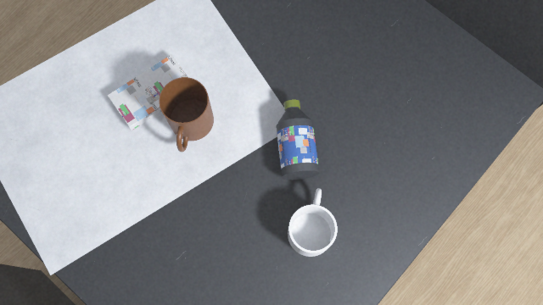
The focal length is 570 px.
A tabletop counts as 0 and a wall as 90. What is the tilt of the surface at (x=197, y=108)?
0°
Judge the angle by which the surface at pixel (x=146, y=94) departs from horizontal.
0°
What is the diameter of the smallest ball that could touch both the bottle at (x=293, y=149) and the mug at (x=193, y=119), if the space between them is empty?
0.121 m
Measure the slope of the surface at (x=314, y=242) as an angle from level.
0°
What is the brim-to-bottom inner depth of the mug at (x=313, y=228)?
0.067 m
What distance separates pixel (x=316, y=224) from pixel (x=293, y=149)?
0.145 m
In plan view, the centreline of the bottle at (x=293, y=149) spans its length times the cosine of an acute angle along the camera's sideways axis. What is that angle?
84°
